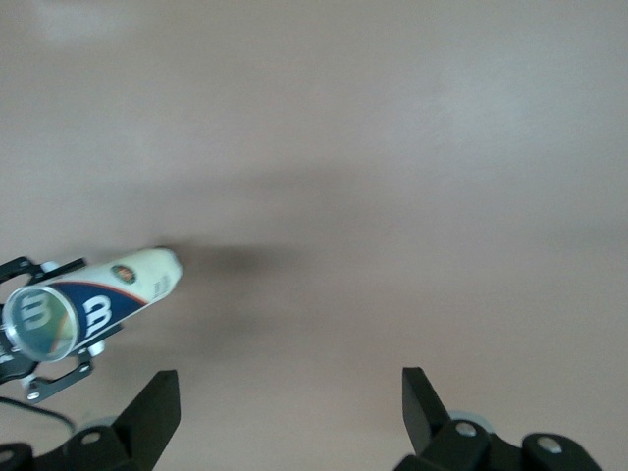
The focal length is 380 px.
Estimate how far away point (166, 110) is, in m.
0.502
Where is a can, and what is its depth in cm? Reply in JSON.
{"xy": [53, 316], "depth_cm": 38.3}
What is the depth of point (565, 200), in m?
0.455
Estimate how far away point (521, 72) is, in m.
0.430
